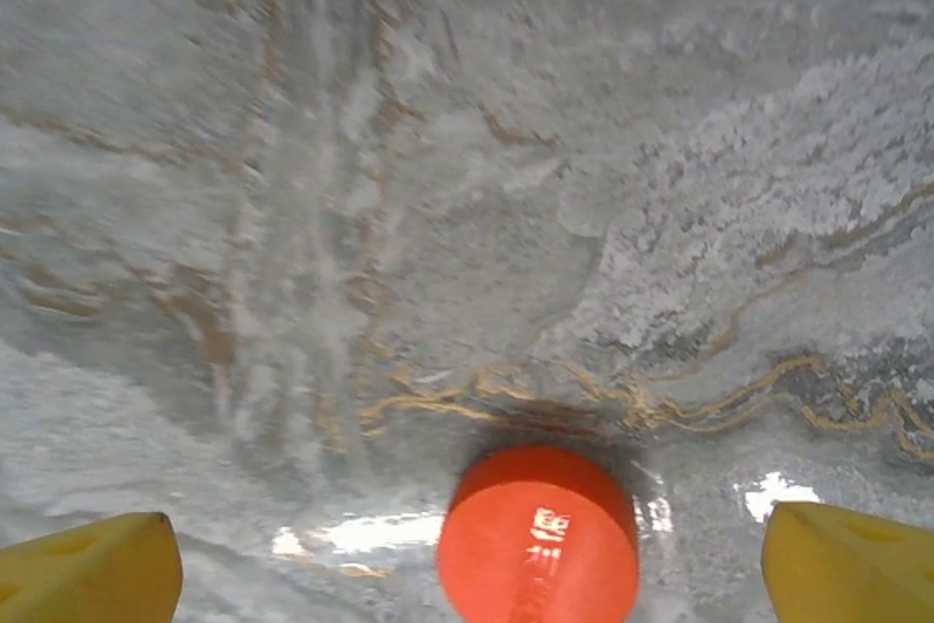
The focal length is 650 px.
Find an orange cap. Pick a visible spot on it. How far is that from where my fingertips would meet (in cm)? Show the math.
Where the fingertips would meet: at (471, 539), depth ≈ 9.3 cm
Orange cap: at (537, 554), depth ≈ 15.7 cm
Ahead = object depth − fingertip depth = 15.7 − 9.3 = 6.4 cm
Right of the fingertips ≈ 1.7 cm
Down from the fingertips ≈ 2.8 cm
Distance = √(ahead² + right² + down²) = √(6.4² + 1.7² + 2.8²) = 7.2 cm
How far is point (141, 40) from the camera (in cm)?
16.4
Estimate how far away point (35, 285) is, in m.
0.19
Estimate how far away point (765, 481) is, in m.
0.16
